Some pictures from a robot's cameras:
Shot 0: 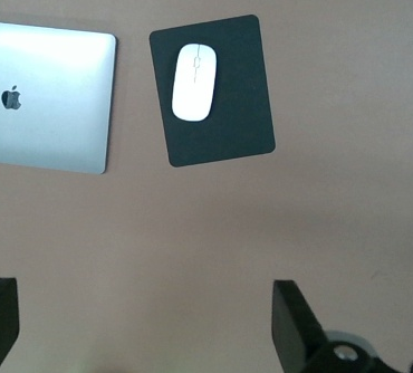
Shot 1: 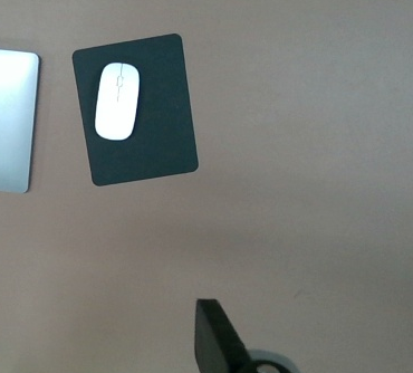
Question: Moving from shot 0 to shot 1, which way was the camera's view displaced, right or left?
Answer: right

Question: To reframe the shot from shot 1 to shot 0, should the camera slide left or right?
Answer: left

